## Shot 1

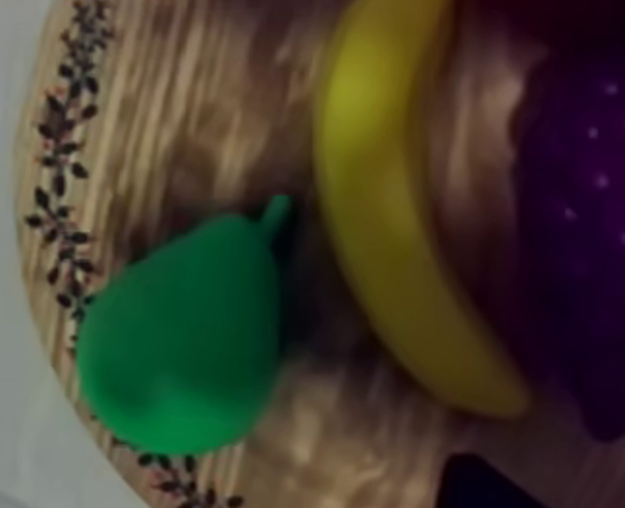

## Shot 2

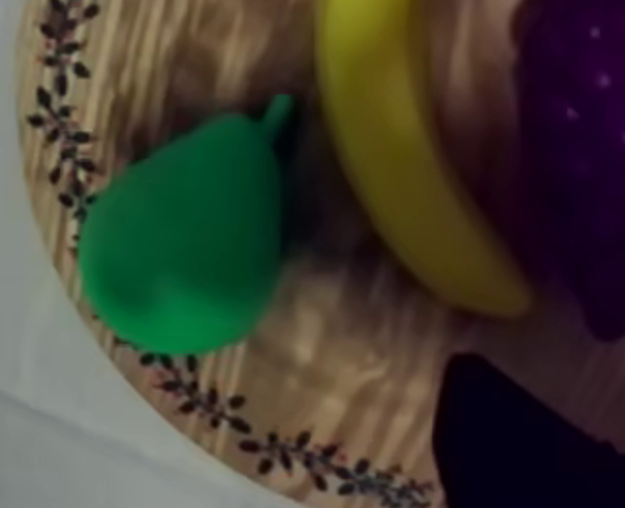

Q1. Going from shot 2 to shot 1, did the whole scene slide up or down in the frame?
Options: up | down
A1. down

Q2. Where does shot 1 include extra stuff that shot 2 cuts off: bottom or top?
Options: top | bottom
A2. top

